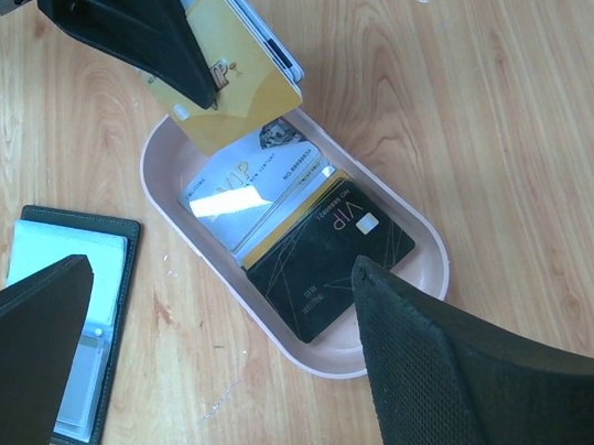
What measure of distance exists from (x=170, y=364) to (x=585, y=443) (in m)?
0.282

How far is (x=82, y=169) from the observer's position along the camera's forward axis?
342 mm

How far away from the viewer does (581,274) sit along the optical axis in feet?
0.905

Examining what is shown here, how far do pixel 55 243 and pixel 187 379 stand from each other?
0.135 meters

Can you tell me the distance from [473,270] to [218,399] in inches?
6.75

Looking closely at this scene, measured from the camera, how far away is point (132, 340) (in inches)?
12.37

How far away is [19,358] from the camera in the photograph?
9.7 centimetres

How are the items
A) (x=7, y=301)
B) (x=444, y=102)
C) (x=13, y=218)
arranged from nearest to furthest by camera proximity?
(x=7, y=301), (x=444, y=102), (x=13, y=218)

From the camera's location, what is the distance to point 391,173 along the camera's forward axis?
0.989 ft

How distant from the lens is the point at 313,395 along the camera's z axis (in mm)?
289

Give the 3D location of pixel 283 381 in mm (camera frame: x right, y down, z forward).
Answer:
(-9, 97, 294)

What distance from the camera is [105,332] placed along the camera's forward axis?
1.025 ft

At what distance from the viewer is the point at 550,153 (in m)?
0.288

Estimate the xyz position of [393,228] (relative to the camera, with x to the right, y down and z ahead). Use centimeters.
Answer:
(5.4, 0.3, 28.0)

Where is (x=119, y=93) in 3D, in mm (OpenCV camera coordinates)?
(-136, -99, 347)

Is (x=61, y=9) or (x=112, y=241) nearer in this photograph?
(x=61, y=9)

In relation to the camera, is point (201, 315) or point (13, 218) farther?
point (13, 218)

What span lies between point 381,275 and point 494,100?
0.701 feet

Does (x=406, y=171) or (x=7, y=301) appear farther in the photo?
(x=406, y=171)

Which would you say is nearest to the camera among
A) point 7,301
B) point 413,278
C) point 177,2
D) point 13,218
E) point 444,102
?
point 7,301

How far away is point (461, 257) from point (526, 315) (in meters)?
0.044

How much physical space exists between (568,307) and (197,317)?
0.213 m

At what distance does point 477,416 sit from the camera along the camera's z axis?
7.6cm
